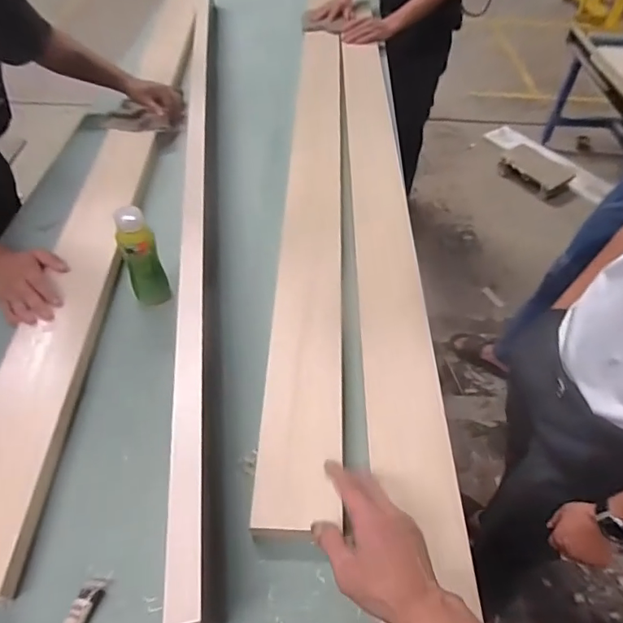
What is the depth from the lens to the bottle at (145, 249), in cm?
78.1
